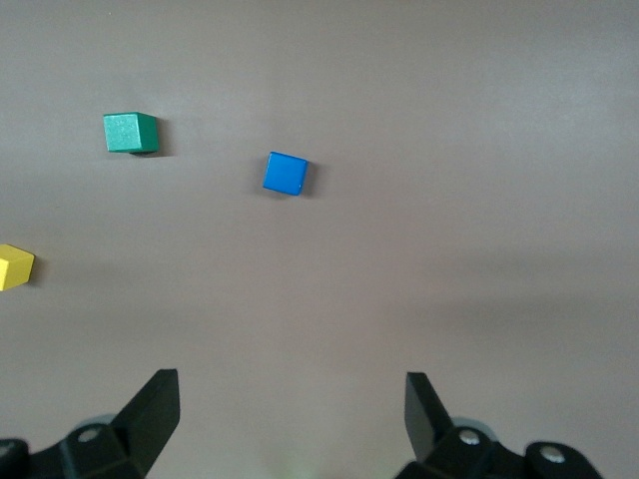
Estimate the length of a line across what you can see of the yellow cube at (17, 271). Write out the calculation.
Real span ≈ 5.5 cm
Edges: (17, 248), (17, 284)
Apparent span = 284 - 248 = 36 px
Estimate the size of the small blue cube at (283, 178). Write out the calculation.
Real span ≈ 5.0 cm
Edges: (280, 192), (289, 155)
Apparent span = √((289 - 280)² + (192 - 155)²) = 38 px
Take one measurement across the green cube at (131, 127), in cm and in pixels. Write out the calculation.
Real span ≈ 5.2 cm
Edges: (131, 112), (131, 152)
Apparent span = 152 - 112 = 40 px
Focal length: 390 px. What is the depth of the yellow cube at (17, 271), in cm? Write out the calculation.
Distance from the camera = focal length × real span / apparent span = 390 × 5.5 / 36 = 59.6 cm
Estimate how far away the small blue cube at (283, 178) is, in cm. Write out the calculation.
Distance from the camera = focal length × real span / apparent span = 390 × 5.0 / 38 = 51.3 cm
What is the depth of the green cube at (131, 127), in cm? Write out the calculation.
Distance from the camera = focal length × real span / apparent span = 390 × 5.2 / 40 = 50.7 cm
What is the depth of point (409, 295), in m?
0.584
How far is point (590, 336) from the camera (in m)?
0.581
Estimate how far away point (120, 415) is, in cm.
11.7
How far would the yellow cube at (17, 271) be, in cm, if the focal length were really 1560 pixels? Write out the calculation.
Distance from the camera = focal length × real span / apparent span = 1560 × 5.5 / 36 = 238.3 cm
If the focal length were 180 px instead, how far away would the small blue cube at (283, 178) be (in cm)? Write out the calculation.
Distance from the camera = focal length × real span / apparent span = 180 × 5.0 / 38 = 23.7 cm
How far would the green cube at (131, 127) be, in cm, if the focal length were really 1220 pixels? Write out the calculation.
Distance from the camera = focal length × real span / apparent span = 1220 × 5.2 / 40 = 158.6 cm
